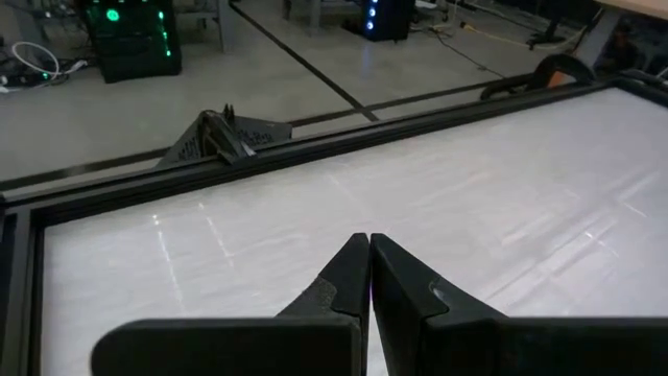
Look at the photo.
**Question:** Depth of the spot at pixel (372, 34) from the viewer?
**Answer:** 313.6 cm

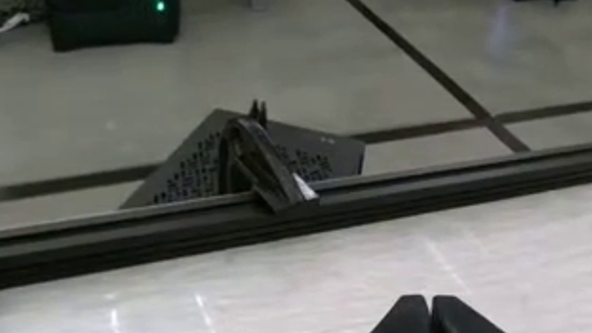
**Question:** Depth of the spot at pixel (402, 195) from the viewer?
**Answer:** 34.3 cm

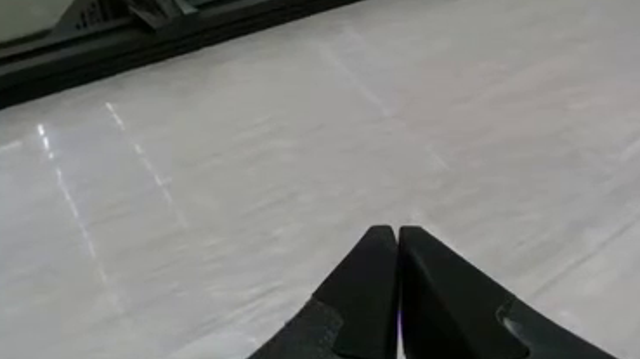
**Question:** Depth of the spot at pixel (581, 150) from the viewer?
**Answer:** 26.7 cm

